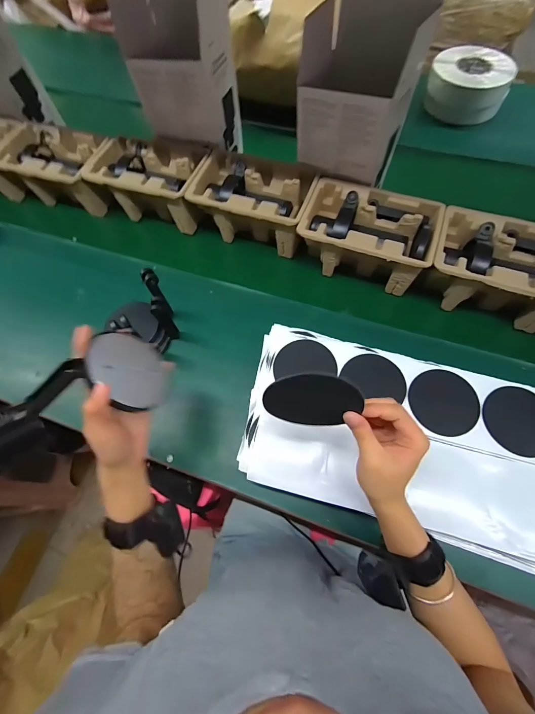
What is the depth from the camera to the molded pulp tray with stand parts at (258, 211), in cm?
60.5
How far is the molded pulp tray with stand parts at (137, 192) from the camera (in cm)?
64.6
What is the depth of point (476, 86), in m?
0.68
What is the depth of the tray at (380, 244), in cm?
55.6
